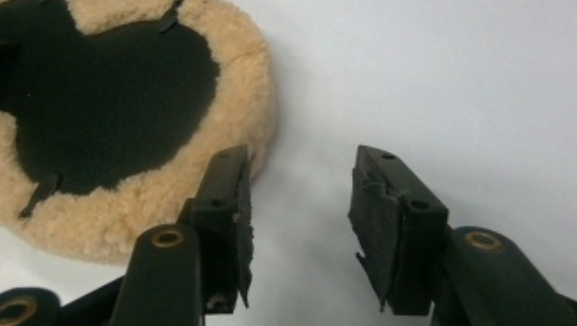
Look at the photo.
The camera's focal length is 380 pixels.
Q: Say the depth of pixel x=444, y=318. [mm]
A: 71
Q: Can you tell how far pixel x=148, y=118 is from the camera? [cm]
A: 14
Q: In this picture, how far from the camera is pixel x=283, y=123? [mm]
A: 167
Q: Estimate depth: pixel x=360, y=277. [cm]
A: 13
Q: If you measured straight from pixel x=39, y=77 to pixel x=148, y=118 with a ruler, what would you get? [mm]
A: 67
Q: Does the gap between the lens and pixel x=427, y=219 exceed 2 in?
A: yes
